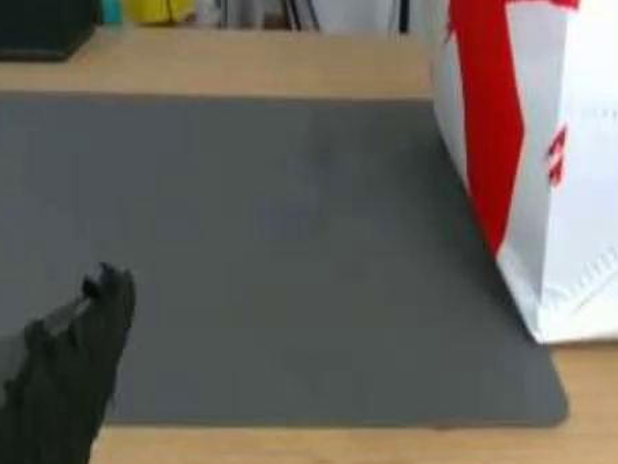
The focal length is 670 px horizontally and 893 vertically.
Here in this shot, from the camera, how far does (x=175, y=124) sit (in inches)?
22.43

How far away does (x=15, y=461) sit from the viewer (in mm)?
91

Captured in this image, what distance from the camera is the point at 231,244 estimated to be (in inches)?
16.69

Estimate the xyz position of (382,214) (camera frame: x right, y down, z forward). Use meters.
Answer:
(0.050, -0.008, 0.451)

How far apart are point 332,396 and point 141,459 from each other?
0.289ft

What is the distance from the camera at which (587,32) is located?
28.1 centimetres

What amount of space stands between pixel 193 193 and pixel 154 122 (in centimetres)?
11.3

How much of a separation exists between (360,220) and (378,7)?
8.655 ft

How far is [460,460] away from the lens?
10.76 inches

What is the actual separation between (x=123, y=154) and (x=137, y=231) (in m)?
0.101

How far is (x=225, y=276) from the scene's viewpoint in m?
0.396

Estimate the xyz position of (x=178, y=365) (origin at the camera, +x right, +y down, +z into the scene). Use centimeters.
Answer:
(-6.5, 5.0, 33.2)

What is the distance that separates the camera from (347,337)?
34.6cm

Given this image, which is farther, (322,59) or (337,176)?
(322,59)

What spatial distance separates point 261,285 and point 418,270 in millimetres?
93

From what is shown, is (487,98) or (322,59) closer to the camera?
(487,98)

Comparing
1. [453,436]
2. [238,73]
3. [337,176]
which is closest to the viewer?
[453,436]

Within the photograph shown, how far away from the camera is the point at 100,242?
0.418 meters

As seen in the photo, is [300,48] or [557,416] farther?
[300,48]

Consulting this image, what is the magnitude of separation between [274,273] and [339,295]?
1.71 inches

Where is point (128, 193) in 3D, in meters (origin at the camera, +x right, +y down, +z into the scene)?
(-0.124, -0.020, 0.471)

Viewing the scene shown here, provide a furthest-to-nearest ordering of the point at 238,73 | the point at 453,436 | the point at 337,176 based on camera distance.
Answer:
the point at 238,73, the point at 337,176, the point at 453,436

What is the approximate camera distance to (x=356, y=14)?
9.774 ft
